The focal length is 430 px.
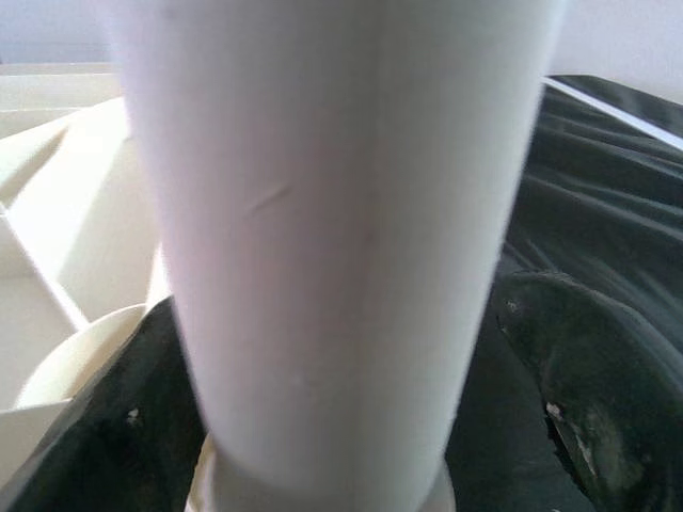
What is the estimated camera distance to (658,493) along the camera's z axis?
5.7 cm

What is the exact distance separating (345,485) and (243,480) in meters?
0.018

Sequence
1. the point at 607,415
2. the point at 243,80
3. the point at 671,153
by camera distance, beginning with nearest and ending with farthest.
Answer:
the point at 243,80 → the point at 607,415 → the point at 671,153

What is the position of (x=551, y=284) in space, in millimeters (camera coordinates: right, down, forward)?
(38, 6, 77)

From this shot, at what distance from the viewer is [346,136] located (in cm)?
4.3

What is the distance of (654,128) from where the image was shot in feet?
1.320

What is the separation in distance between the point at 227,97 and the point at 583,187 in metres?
0.302

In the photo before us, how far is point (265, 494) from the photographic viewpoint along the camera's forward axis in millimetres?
66

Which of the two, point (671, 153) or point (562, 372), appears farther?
point (671, 153)

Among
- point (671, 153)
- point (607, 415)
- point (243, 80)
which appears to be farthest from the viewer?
point (671, 153)

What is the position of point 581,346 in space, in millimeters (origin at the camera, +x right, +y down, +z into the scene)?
(39, 16, 70)

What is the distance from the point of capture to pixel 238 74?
0.041m

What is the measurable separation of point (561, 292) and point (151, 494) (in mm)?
73

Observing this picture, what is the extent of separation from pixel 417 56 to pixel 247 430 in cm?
5.4

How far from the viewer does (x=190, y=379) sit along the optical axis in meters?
0.068

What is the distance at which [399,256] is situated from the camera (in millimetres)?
53

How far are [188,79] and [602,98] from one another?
0.574 meters

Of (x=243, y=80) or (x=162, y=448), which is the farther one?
(x=162, y=448)

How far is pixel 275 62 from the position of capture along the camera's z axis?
0.040 m

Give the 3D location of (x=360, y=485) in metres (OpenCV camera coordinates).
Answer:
(0.003, 0.034, 0.062)

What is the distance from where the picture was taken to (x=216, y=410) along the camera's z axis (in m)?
0.066

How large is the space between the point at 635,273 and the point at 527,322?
6.70 inches

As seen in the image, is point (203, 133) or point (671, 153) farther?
point (671, 153)
